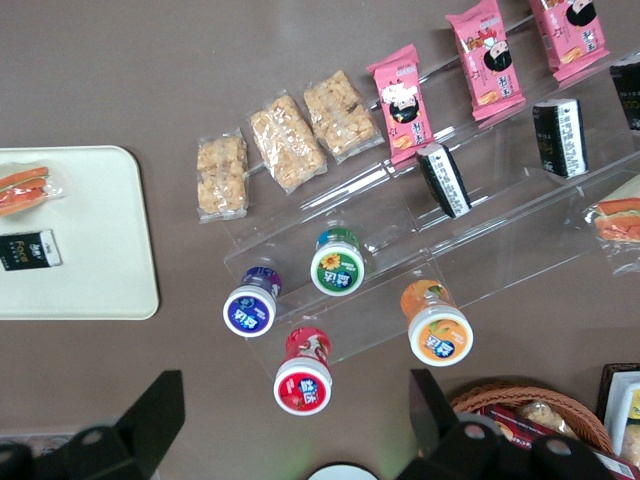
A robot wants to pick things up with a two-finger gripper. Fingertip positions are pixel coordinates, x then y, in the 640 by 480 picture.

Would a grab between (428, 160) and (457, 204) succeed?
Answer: No

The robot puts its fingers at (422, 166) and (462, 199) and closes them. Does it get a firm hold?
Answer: No

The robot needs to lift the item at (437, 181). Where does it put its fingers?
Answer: [[418, 189], [463, 167]]

